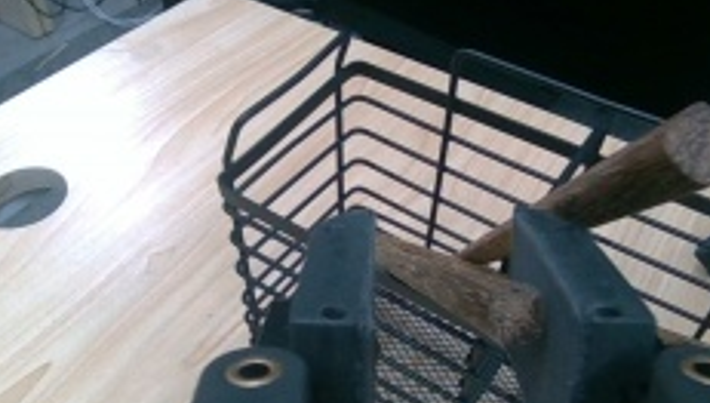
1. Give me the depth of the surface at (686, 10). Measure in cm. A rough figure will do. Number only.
105
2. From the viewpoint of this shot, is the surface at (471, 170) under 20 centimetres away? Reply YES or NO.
NO
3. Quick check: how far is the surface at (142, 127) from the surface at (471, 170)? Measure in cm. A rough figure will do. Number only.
21
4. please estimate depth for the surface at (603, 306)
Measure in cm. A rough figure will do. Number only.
7
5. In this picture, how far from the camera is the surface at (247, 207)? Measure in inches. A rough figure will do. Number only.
8
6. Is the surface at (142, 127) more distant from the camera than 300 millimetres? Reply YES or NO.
YES
